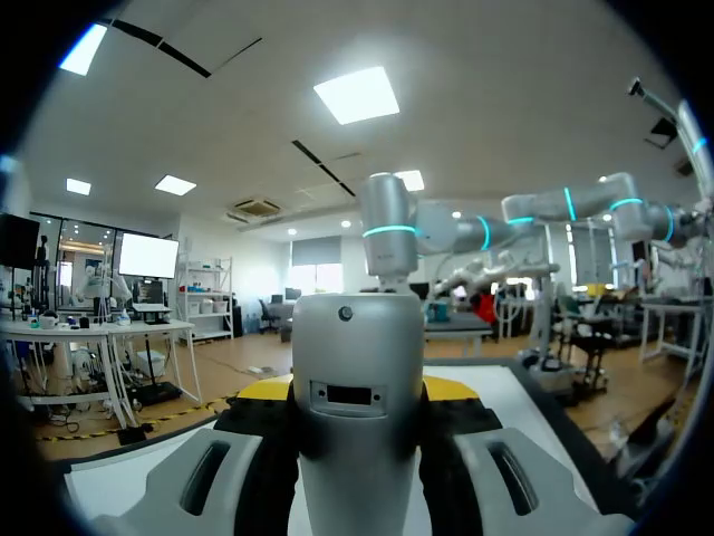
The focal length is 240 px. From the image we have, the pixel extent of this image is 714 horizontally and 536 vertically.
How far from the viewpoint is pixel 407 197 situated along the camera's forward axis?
424mm

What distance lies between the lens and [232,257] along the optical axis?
4646mm

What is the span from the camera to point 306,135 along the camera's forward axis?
2.16 m

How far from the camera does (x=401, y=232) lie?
40.4 centimetres

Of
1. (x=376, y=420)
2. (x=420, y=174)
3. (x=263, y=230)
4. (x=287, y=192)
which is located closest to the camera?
(x=376, y=420)

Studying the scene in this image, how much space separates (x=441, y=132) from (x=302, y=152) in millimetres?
1594

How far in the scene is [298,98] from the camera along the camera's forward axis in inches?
62.69

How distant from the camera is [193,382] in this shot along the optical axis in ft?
6.34

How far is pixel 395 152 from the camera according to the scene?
255.0 centimetres

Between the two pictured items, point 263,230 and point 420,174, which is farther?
point 263,230

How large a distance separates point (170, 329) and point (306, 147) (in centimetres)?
231.0

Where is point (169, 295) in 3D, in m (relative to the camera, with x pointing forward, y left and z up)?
(3.615, 3.939, -0.389)

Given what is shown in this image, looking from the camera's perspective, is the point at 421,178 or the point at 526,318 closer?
the point at 421,178

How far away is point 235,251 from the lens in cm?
491.5

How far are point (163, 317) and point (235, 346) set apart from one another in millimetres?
2520

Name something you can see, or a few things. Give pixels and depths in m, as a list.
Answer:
- grey cylindrical probe (357, 324): 0.074 m

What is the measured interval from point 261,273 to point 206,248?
1621 millimetres

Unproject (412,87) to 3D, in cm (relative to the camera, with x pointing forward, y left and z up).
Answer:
(149.0, -41.7, 158.6)
